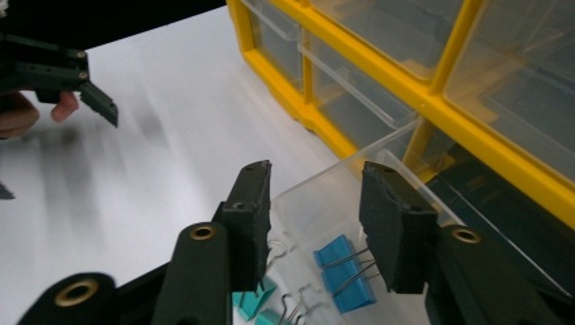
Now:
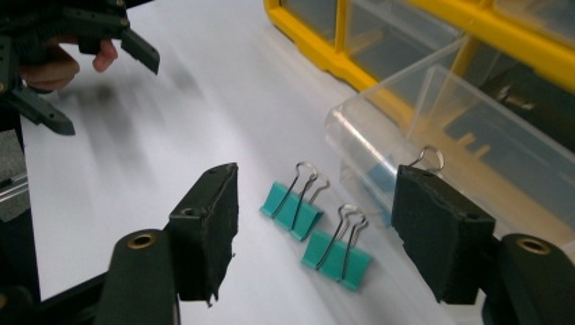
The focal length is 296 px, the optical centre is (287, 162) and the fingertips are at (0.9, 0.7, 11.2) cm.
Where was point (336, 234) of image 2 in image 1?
[282, 318]
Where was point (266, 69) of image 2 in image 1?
[236, 115]
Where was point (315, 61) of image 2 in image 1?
[286, 109]
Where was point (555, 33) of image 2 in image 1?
[500, 133]
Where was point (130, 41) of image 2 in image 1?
[89, 96]
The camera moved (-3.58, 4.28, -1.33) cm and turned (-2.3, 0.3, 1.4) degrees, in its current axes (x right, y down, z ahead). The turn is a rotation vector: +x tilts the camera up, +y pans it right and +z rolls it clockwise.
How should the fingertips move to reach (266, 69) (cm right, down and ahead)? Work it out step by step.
In image 1: (236, 115)
Lens distortion: small
With the camera's turn undone = (236, 115) rotated by (2.3, -0.3, -1.4) degrees = (233, 104)
Shift in y = 104 − 69 = 35 px
Pixels from centre = 104 − 162 = -58 px
Depth = (focal length × move down − pixels from centre × move ahead) ÷ shift = (296 × 4.28 − (-58) × (-1.33)) ÷ 35 = (1266.88 − 77.14) ÷ 35 = 1189.74 ÷ 35 = 34.0 cm
Right of the camera = (x − centre x) × depth ÷ focal length = (266 − 287) × 34.0 ÷ 296 = -2.4 cm
Down from the camera = (y − centre y) × depth ÷ focal length = (69 − 162) × 34.0 ÷ 296 = -10.7 cm
From the fingertips = (right, down, depth) − fingertips = (-2.4, -10.7, 34.0) − (0.9, 0.7, 11.2) = (-3.3, -11.4, 22.8) cm
Between the fingers? no
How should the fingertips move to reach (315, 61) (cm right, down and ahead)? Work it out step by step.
In image 1: (286, 109)
Lens distortion: small
With the camera's turn undone = (286, 109) rotated by (2.3, -0.3, -1.4) degrees = (283, 97)
Shift in y = 97 − 61 = 36 px
Pixels from centre = 97 − 162 = -65 px
Depth = (focal length × move down − pixels from centre × move ahead) ÷ shift = (296 × 4.28 − (-65) × (-1.33)) ÷ 36 = (1266.88 − 86.45) ÷ 36 = 1180.43 ÷ 36 = 32.8 cm
Right of the camera = (x − centre x) × depth ÷ focal length = (315 − 287) × 32.8 ÷ 296 = 3.1 cm
Down from the camera = (y − centre y) × depth ÷ focal length = (61 − 162) × 32.8 ÷ 296 = -11.2 cm
From the fingertips = (right, down, depth) − fingertips = (3.1, -11.2, 32.8) − (0.9, 0.7, 11.2) = (2.2, -11.9, 21.6) cm
Between the fingers? no
